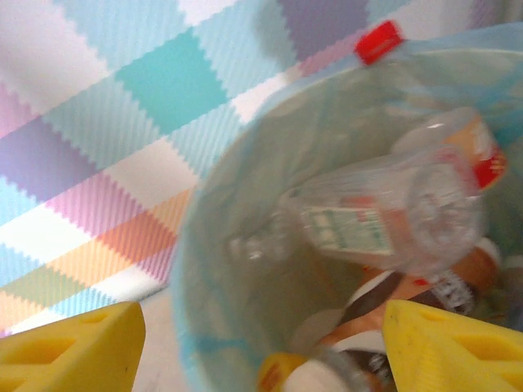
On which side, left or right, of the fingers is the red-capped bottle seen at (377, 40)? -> right
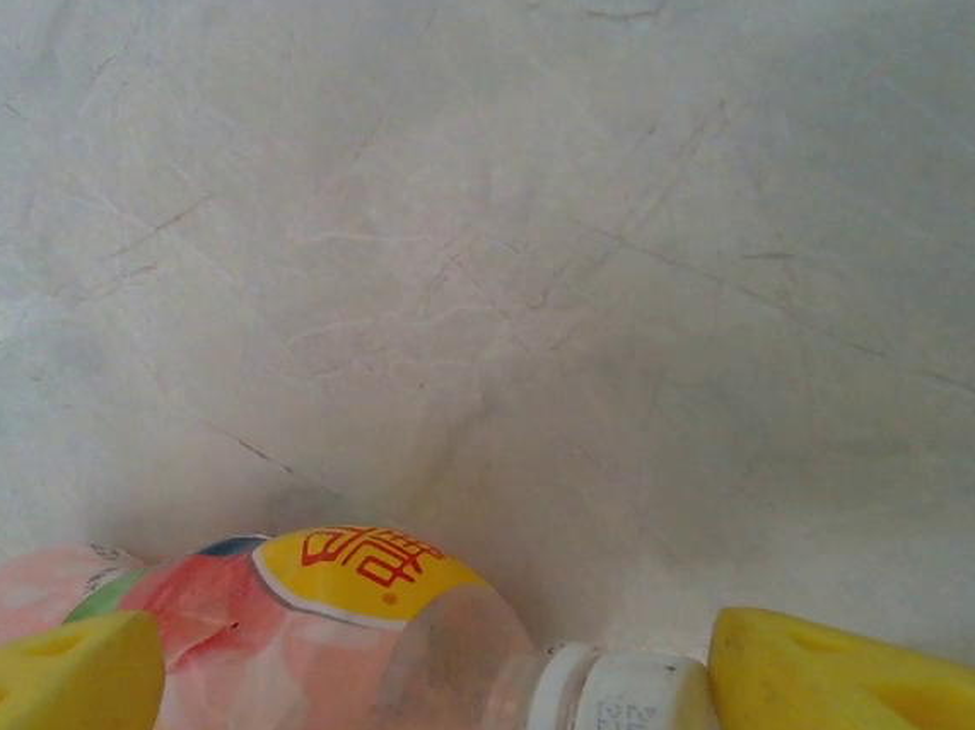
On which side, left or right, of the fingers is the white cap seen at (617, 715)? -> right
